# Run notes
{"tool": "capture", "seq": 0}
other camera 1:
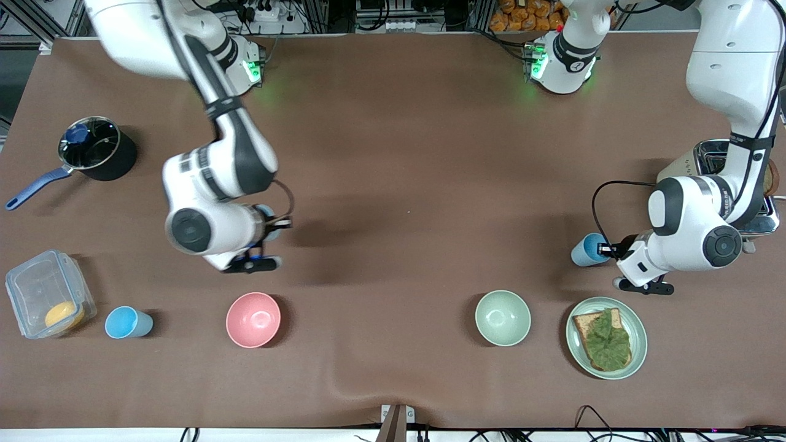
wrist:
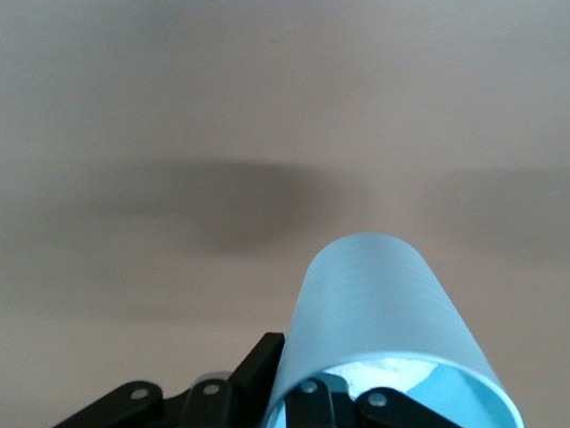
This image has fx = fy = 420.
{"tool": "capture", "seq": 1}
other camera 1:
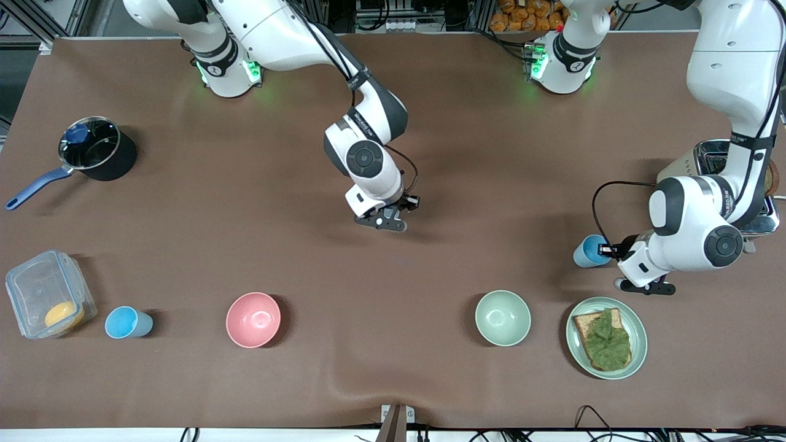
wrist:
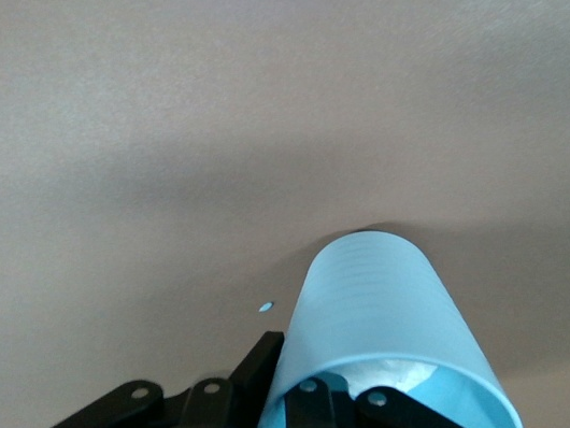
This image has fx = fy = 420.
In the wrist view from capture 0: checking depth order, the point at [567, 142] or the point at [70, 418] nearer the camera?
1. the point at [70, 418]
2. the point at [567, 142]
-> 1.
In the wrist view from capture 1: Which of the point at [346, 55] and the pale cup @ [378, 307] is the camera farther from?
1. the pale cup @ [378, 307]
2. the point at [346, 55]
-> 2.
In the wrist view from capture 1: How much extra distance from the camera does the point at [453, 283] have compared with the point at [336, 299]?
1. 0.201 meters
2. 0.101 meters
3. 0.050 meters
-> 3.
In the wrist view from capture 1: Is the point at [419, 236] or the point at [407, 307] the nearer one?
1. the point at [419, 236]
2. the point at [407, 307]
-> 2.
